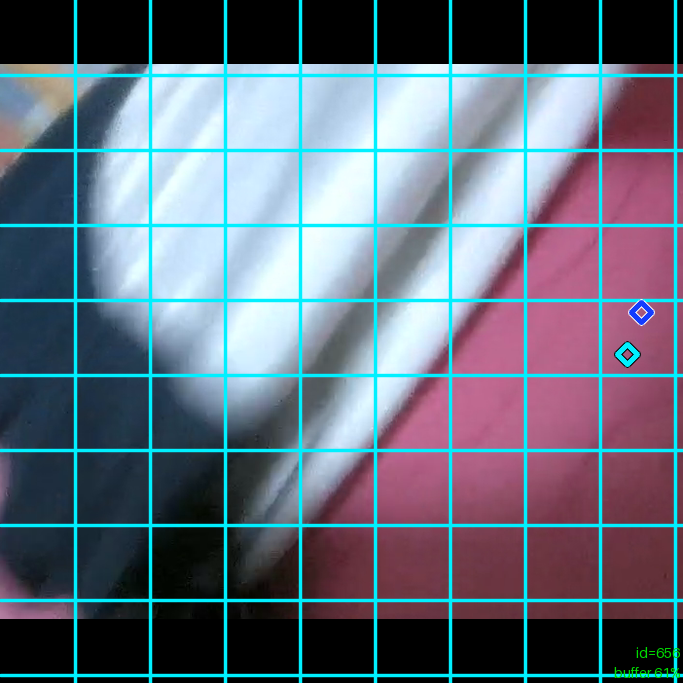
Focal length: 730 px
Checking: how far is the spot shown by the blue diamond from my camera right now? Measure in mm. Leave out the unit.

126

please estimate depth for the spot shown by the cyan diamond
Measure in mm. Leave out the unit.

123

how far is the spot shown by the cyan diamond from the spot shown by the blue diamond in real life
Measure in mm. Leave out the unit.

9

